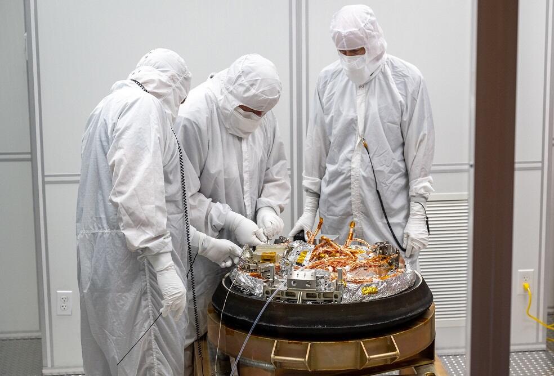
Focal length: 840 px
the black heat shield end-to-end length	0.7 m.
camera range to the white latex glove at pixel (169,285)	2.9 m.
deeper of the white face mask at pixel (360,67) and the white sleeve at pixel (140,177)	The white face mask.
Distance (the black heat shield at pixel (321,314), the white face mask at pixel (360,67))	1.4 m.
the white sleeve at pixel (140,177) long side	0.5 m.
